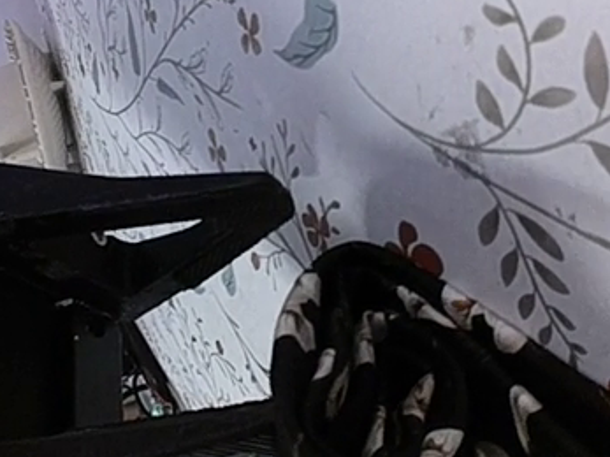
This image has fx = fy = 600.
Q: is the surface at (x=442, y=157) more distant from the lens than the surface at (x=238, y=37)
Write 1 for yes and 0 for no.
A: 0
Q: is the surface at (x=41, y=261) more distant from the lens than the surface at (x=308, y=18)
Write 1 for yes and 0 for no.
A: 1
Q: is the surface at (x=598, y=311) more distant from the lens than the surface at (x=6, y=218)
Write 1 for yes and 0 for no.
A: 0
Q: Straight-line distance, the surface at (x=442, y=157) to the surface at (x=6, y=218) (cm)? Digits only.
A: 9.2
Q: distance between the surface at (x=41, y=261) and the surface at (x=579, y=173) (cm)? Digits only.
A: 12.0
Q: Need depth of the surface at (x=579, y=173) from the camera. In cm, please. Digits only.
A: 7.0
